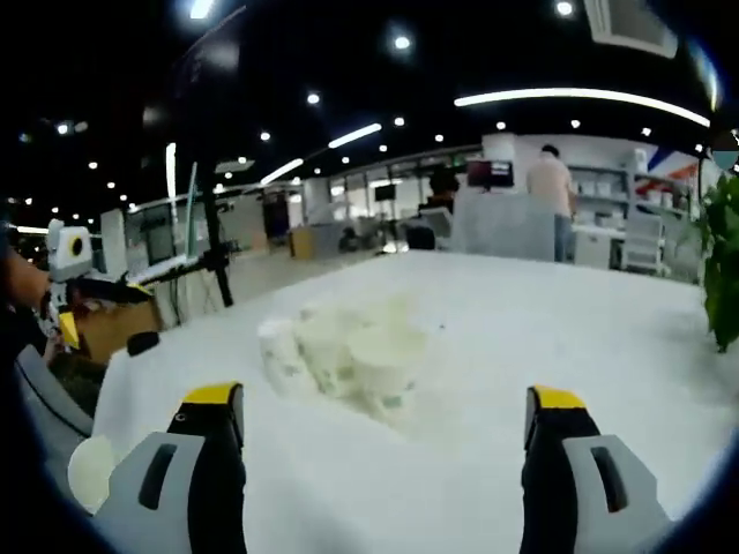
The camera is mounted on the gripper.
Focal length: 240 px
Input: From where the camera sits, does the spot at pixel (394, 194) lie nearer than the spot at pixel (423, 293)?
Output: no
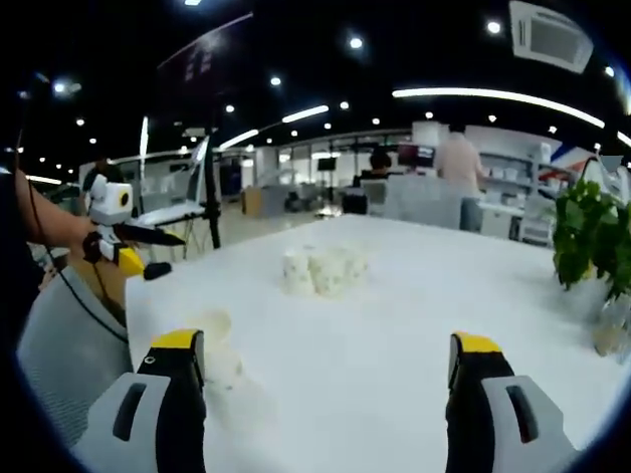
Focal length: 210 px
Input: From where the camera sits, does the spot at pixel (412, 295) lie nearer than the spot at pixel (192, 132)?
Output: yes
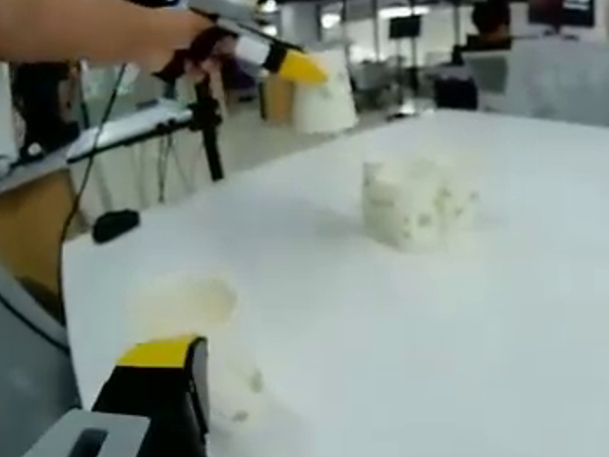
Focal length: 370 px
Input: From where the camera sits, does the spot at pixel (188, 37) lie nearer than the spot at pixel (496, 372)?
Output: no
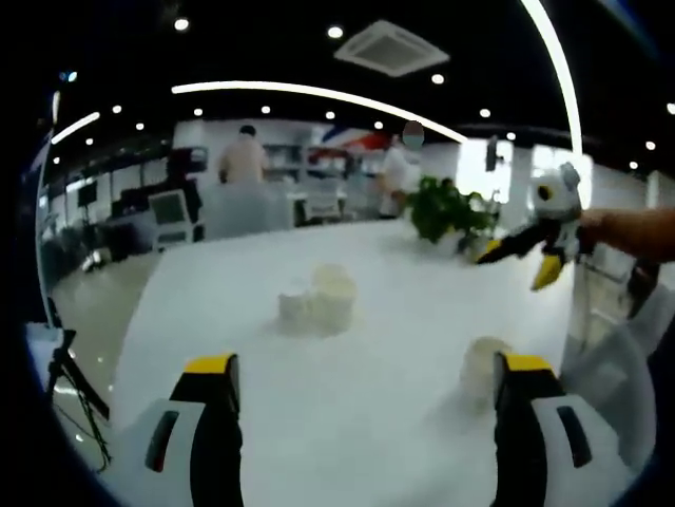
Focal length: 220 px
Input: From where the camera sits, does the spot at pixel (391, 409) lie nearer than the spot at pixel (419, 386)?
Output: yes
